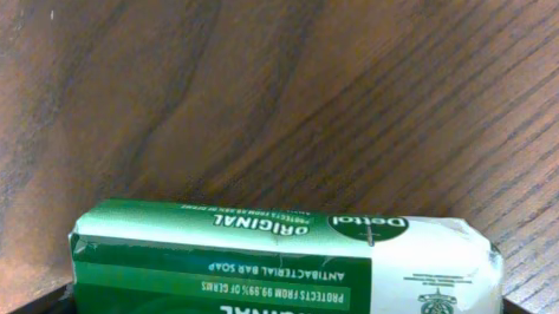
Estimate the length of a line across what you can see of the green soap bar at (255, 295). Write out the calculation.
True size ≈ 8.1 cm
Endpoints: (75, 292), (500, 300)
Size in pixels = √((500 − 75)² + (300 − 292)²) = 425 px
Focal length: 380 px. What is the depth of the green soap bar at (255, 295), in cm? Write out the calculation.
Distance from the camera = focal length × true size / size in pixels = 380 × 8.1 / 425 = 7.2 cm
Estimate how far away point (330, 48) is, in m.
0.090
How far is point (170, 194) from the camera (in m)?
0.101
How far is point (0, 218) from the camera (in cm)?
10.9
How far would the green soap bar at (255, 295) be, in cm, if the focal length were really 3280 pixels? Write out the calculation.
Distance from the camera = focal length × true size / size in pixels = 3280 × 8.1 / 425 = 62.5 cm
